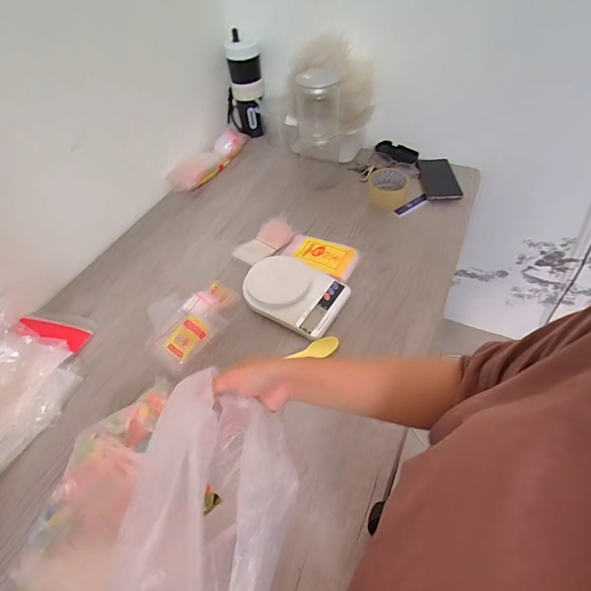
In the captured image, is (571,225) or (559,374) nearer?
(559,374)

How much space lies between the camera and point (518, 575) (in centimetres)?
17.8

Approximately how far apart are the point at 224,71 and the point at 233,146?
19.1 centimetres

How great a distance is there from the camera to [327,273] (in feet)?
2.296

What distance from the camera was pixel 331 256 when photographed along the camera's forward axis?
73.1 cm

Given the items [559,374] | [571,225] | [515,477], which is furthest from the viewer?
[571,225]

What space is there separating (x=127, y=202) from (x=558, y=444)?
4.066 ft

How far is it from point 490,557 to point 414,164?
905mm

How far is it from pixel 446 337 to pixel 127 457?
127.3 centimetres

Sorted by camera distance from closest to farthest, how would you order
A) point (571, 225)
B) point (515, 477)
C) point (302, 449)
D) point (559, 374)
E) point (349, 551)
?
point (515, 477), point (559, 374), point (349, 551), point (302, 449), point (571, 225)

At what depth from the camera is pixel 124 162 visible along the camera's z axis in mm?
1094

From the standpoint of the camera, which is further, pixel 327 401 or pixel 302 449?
pixel 302 449

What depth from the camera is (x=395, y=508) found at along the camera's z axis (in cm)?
30.5

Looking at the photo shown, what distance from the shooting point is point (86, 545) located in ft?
1.211

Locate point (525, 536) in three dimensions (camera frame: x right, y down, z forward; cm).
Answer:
(11.3, 11.8, 18.4)

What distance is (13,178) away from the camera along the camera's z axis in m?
1.011

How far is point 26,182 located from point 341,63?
2.911ft

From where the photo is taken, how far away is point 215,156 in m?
0.993

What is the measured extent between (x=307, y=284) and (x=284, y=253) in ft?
0.373

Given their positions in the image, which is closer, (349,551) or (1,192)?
(349,551)

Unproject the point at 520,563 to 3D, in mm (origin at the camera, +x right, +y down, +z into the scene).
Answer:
(108, 128, 180)

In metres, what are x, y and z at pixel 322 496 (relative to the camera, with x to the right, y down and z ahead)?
(0.035, 0.256, 0.478)

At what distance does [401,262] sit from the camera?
0.717 meters
